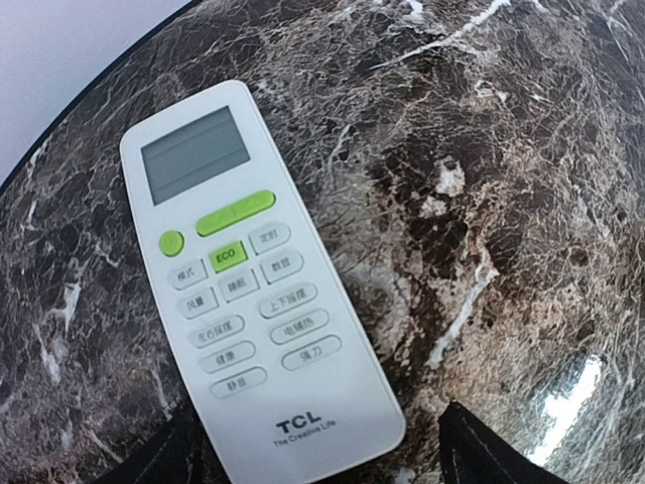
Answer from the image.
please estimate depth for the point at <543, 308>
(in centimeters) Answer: It's roughly 10.8 centimeters from the lens.
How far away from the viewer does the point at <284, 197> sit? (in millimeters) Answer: 105 millimeters or so.
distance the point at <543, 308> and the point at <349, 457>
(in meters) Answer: About 0.087 meters.
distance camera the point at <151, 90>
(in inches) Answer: It's roughly 5.6 inches from the lens.
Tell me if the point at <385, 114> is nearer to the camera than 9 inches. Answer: Yes
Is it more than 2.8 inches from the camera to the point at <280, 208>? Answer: Yes
